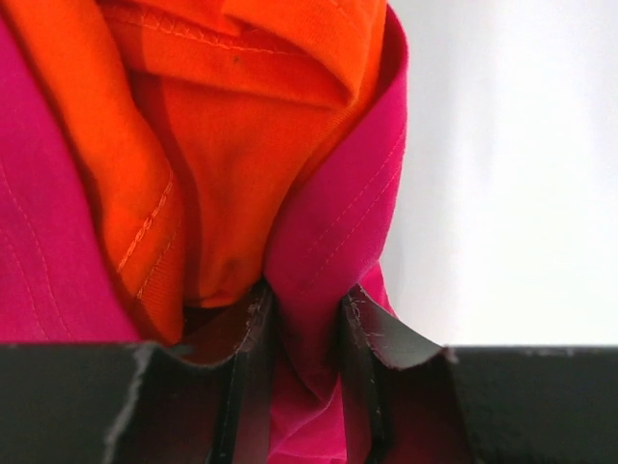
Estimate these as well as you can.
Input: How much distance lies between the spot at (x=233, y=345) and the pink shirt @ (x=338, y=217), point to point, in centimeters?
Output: about 4.1 centimeters
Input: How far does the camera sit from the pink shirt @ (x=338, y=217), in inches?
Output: about 3.9 inches
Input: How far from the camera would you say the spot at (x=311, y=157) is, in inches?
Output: about 3.6 inches
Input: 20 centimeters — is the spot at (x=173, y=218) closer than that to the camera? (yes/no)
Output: yes
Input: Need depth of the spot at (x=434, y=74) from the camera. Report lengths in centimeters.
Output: about 18.4 centimeters
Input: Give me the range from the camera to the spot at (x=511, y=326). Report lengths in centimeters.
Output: about 20.0 centimeters
